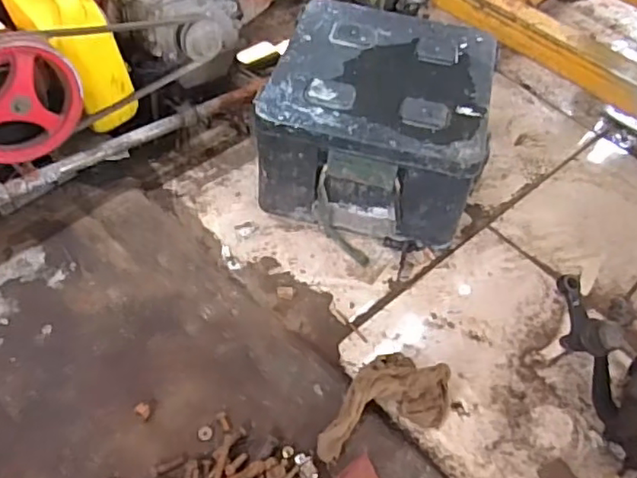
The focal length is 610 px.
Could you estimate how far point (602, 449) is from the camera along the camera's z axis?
865 millimetres

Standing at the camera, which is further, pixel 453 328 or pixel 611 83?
pixel 611 83

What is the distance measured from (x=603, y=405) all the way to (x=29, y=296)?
87.5cm

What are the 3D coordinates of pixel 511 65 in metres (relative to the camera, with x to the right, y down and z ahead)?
(0.469, -0.420, 1.435)

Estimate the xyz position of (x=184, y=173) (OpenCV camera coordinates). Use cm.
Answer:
(-25.5, -12.6, 116.8)

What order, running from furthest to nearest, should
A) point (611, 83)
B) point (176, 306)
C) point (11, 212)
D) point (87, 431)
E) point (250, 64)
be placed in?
point (250, 64) > point (611, 83) > point (11, 212) > point (176, 306) > point (87, 431)

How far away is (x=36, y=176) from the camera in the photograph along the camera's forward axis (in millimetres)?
975

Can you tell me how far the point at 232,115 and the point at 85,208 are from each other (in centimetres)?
35.6

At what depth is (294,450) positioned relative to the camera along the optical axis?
0.826m

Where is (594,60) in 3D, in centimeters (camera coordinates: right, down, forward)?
(55.6, -36.0, 118.6)

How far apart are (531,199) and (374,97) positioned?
1.311 ft

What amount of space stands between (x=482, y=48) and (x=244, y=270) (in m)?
0.586

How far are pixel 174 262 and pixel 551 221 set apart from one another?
68.9 centimetres

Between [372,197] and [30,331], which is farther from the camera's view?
[372,197]

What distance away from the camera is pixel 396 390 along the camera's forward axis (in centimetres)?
85.7

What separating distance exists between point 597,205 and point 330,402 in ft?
2.148

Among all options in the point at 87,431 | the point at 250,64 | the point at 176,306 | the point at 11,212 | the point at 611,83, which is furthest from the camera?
the point at 250,64

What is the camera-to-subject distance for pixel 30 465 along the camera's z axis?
0.820 m

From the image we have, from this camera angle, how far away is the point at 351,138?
0.925 metres

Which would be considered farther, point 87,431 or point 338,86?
point 338,86

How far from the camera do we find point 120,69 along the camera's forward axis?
3.309 feet

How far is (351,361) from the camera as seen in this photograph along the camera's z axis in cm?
94.0

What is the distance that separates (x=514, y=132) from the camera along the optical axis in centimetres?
130.2
